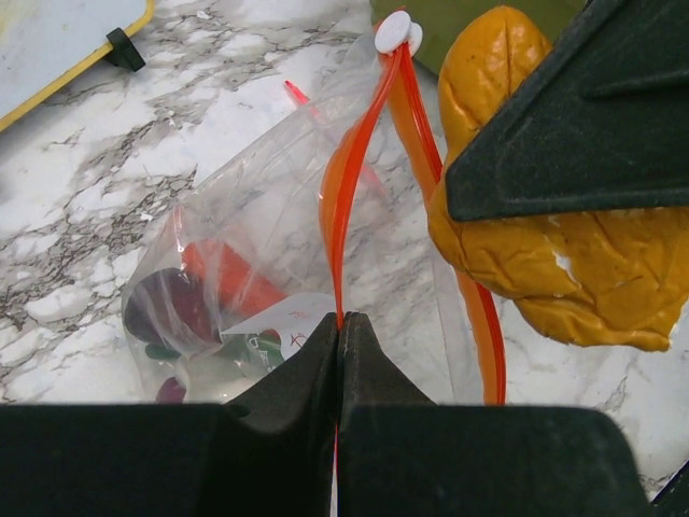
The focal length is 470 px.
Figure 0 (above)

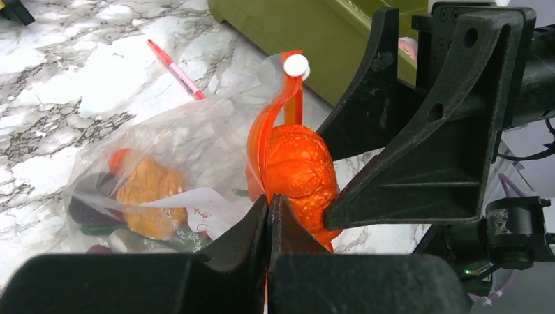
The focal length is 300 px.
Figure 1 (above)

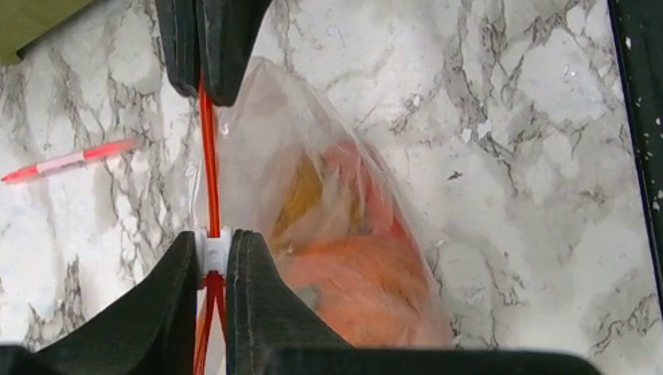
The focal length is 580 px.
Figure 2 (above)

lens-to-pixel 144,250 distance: 41 cm
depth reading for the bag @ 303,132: 30 cm
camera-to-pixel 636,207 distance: 33 cm
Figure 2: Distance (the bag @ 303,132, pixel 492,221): 13 cm
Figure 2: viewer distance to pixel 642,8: 35 cm
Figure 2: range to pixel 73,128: 46 cm
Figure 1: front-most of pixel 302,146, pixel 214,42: Pixel 302,146
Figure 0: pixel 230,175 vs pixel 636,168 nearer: Pixel 636,168
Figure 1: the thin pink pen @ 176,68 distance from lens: 40 cm
